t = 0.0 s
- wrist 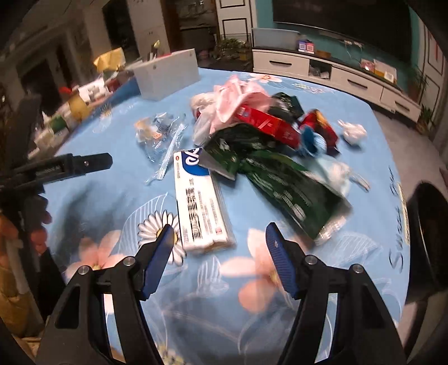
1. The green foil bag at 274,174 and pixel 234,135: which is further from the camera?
Pixel 234,135 is the more distant one.
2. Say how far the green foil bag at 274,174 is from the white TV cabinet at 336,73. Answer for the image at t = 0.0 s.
Close to 178.0 cm.
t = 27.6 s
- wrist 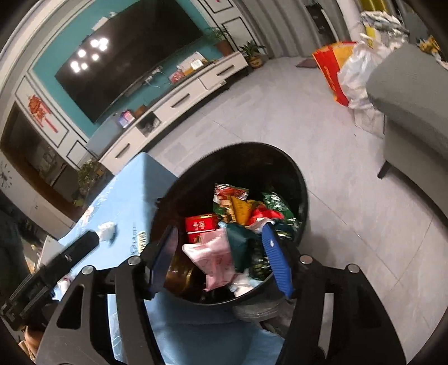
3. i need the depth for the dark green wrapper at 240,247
13.7 cm, roughly.
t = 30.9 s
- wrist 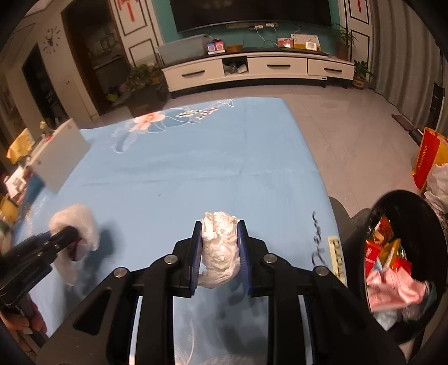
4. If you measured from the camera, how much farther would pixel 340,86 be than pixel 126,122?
By about 95.9 cm.
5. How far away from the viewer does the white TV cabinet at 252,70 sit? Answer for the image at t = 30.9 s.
I'd estimate 137.4 cm.
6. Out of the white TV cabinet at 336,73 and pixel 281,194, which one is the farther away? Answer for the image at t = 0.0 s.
The more distant is the white TV cabinet at 336,73.
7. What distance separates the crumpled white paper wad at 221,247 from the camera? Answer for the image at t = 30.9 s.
Roughly 10.3 cm.
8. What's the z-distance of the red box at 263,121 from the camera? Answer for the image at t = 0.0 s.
It's roughly 19.7 cm from the lens.
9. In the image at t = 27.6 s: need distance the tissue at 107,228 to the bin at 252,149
That's roughly 31.4 cm.
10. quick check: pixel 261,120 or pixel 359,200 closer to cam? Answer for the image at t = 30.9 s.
Closer: pixel 261,120
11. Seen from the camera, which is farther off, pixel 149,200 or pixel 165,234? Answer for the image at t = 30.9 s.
pixel 149,200
